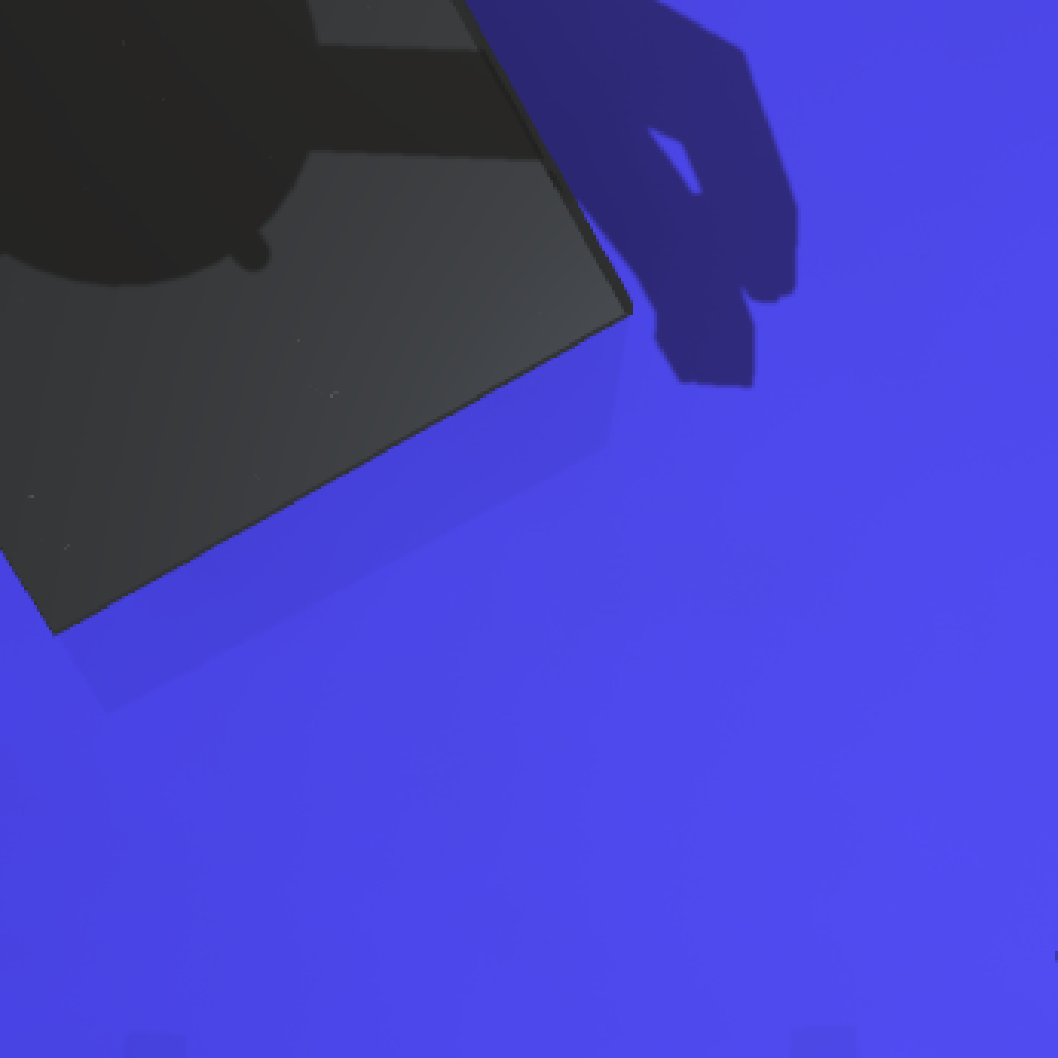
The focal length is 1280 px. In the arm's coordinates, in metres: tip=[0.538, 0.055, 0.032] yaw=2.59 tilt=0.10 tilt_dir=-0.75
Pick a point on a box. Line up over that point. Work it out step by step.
Box: at (184, 188)
Spot straight below the gripper: (561, 596)
Error right in the picture ≈ -0.056 m
Error up in the picture ≈ 0.071 m
Picture right, in the arm's axes = (cos(yaw), sin(yaw)) = (cos(2.59), sin(2.59)) = (-0.852, 0.524)
Picture up, in the arm's axes = (-sin(yaw), cos(yaw)) = (-0.524, -0.852)
Move = error right × picture right + error up × picture up = -0.056 × (-0.852, 0.524) + 0.071 × (-0.524, -0.852) = (0.011, -0.090) m
Target = tip + move = (0.538, 0.055) + (0.011, -0.090) = (0.549, -0.035) m
Distance to move = √(0.011² + (-0.090)²) = 0.091 m
Lined up before the move (within 0.02 m)? 0.091 ≥ 0.02, so no
